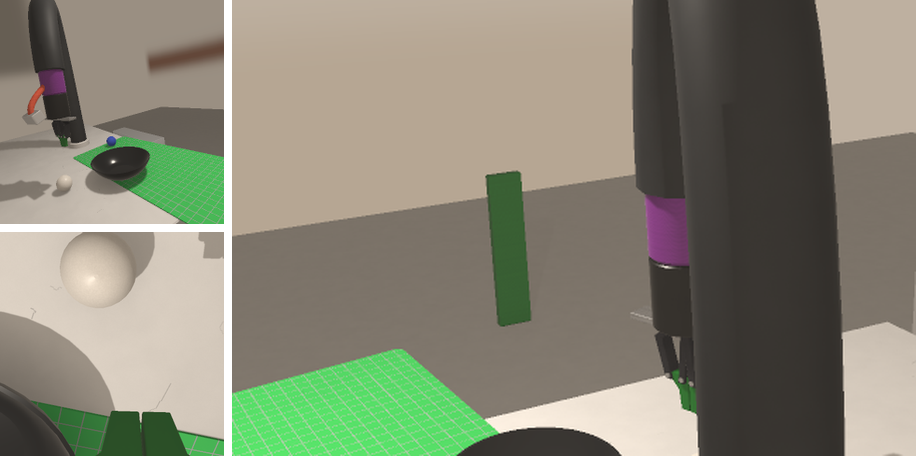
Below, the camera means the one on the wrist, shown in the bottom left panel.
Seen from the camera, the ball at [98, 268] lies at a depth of 14.6cm.
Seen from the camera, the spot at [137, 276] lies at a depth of 18.6cm.
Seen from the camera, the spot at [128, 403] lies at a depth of 21.9cm.
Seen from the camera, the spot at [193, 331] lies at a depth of 19.9cm.
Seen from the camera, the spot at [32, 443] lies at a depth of 22.4cm.
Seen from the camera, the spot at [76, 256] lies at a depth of 14.8cm.
